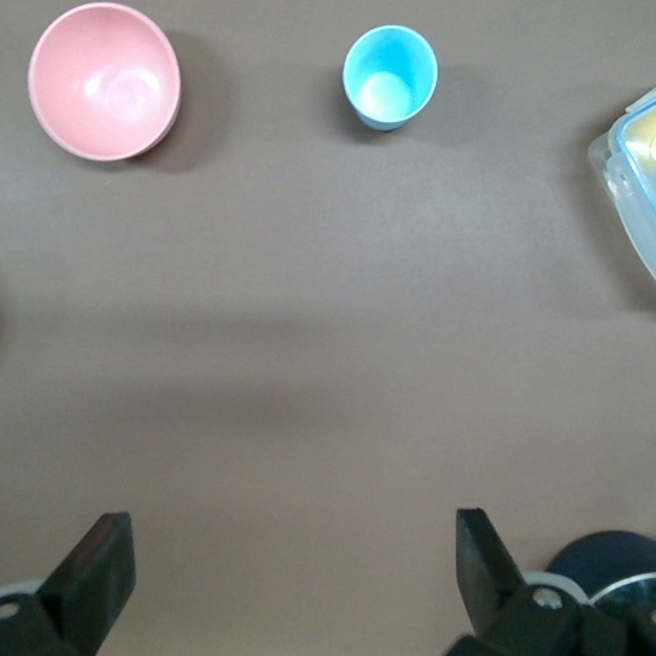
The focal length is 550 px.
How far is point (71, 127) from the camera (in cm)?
52.4
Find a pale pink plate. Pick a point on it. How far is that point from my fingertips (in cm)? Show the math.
Where the fingertips would meet: at (296, 517), depth ≈ 16.4 cm
Pale pink plate: at (104, 66), depth ≈ 52.9 cm
Ahead = object depth − fingertip depth = 52.9 − 16.4 = 36.5 cm
Right of the fingertips ≈ -21.1 cm
Down from the fingertips ≈ -30.4 cm
Total distance = √(ahead² + right² + down²) = √(36.5² + (-21.1)² + (-30.4)²) = 52.0 cm
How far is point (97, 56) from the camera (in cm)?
52.4
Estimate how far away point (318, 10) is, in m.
0.525
